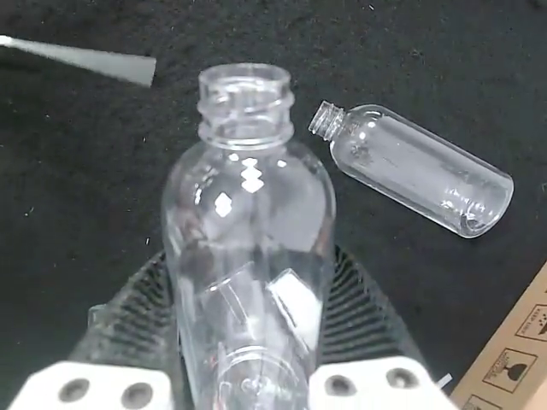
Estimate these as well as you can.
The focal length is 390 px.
Q: What's the camera's distance to the spot at column 391, row 94? Tell me briefly.
A: 10.3 inches from the camera.
Q: From the camera, how far is the spot at column 150, row 95? Answer in a sentence.
A: Its depth is about 9.7 inches.
Q: Give me the depth of the spot at column 115, row 144. Tell me briefly.
A: Close to 9.4 inches.
Q: Looking at this photo, what's the depth of the spot at column 148, row 357? Tell me briefly.
A: Around 4.3 inches.
Q: I need to know: is the spot at column 411, row 197 over 20 inches from the camera?
A: no
Q: Find the distance between the spot at column 511, row 125 and the camera. Answer in a sentence.
A: It's about 10.4 inches away.
Q: Can you tell how far the spot at column 418, row 312 is from the camera? Answer in a sentence.
A: That's 9.1 inches.
